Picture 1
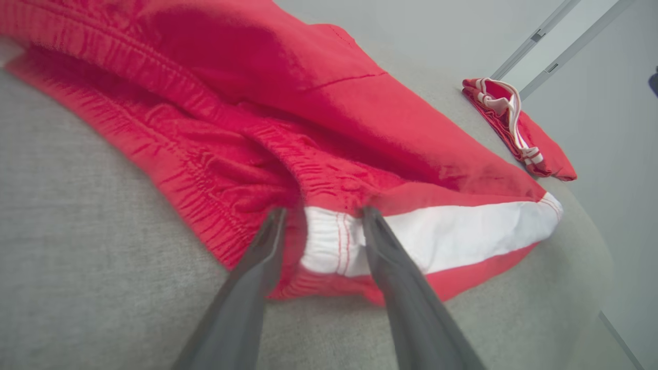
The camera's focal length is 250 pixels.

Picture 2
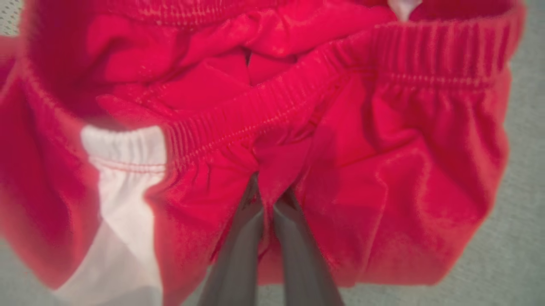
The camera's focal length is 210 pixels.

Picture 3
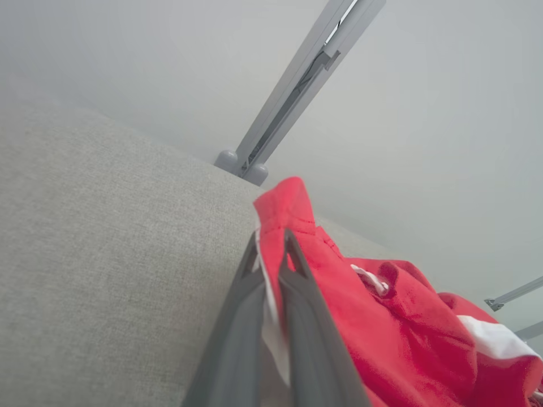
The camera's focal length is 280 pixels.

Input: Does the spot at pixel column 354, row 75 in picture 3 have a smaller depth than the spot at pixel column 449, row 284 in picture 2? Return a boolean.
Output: False
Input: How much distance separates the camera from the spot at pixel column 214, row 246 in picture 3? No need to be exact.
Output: 0.22 metres.
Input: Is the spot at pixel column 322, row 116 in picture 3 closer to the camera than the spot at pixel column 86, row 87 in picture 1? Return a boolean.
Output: False
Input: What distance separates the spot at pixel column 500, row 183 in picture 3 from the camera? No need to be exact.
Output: 0.64 metres.
